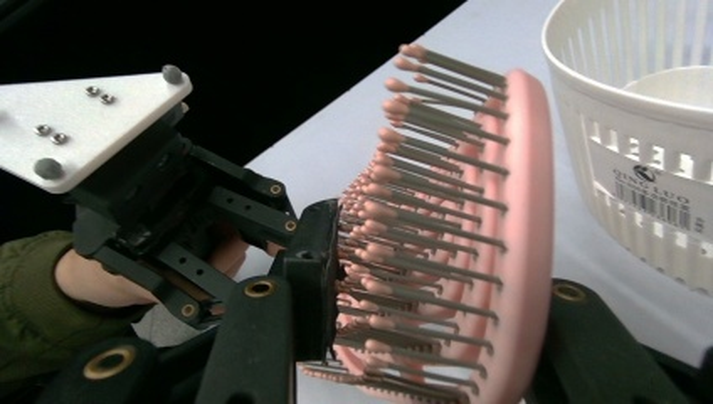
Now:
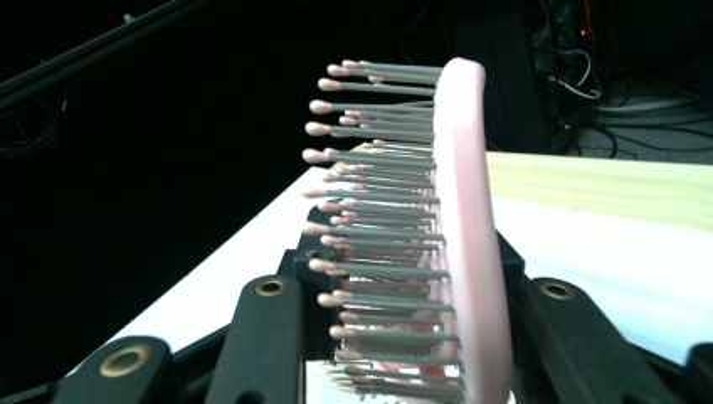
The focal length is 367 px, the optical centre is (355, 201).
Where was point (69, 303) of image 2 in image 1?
[219, 132]
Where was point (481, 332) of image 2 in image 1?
moved
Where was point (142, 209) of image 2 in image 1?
[280, 48]
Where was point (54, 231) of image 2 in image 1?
[207, 60]
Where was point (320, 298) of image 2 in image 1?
moved
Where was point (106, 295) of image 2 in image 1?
[248, 130]
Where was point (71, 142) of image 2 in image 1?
out of view
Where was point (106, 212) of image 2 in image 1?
[249, 47]
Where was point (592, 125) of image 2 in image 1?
out of view
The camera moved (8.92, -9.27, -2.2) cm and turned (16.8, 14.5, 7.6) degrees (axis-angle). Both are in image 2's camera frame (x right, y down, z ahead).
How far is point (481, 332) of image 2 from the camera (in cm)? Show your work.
Same point in image 1: it moved, so can't triangulate
Estimated depth ≈ 6.2 cm
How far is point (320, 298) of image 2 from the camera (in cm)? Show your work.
Same point in image 1: it moved, so can't triangulate
Estimated depth ≈ 7.7 cm
